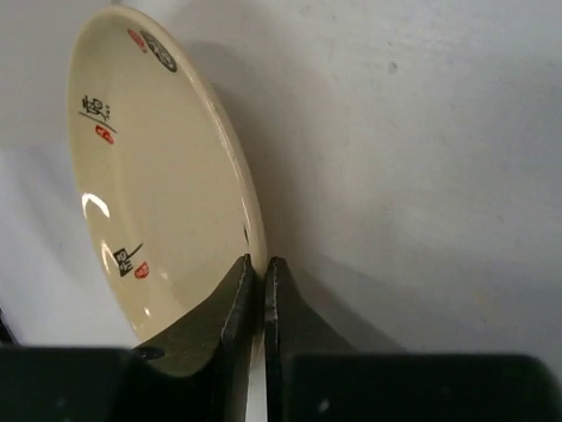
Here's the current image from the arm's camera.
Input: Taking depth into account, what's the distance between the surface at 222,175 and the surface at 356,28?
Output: roughly 6.9 centimetres
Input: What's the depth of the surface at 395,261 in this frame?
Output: roughly 13.3 centimetres
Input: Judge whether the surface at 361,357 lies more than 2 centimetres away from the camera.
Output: yes
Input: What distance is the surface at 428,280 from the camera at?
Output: roughly 12.6 centimetres
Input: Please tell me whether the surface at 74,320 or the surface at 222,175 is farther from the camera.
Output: the surface at 74,320
